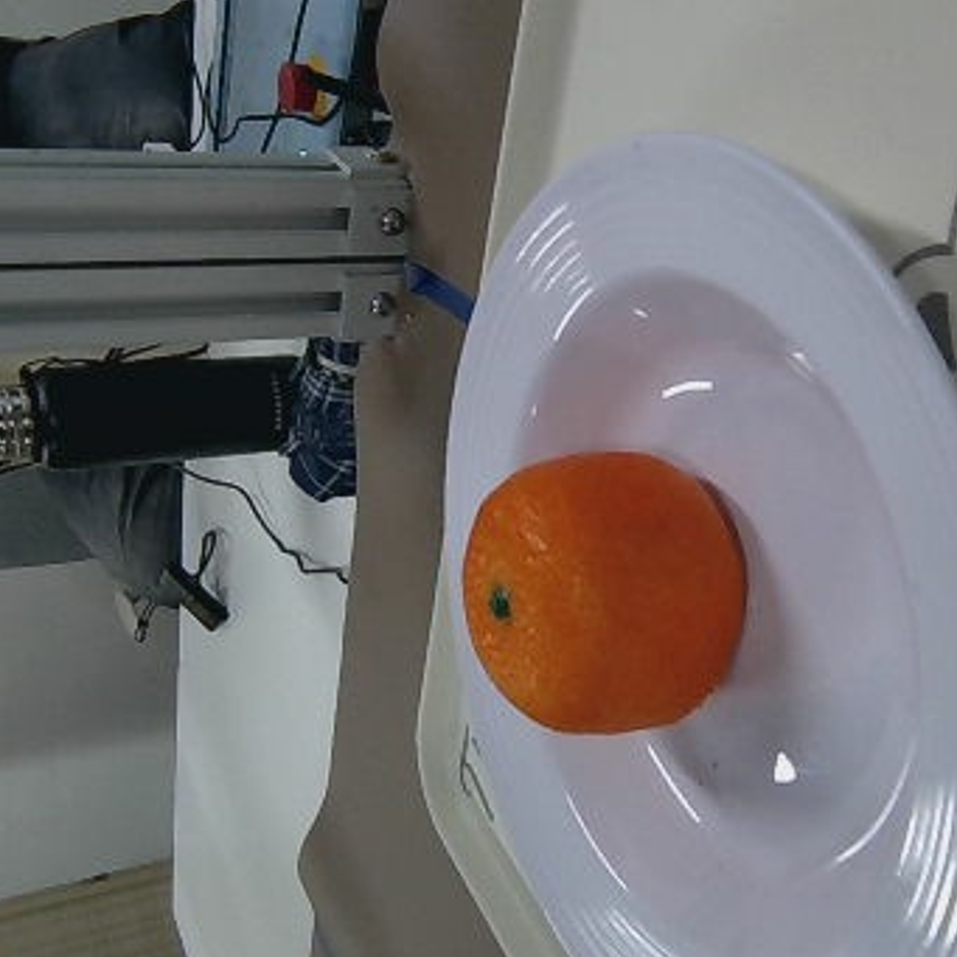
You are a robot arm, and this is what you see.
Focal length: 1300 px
Before the grasp: does the orange fit within a 10 centimetres grip aperture?
yes
Length of the straight line joining the plate at 770,874 and the orange at 601,565? Round it. Say it as you would aloud.
nine centimetres
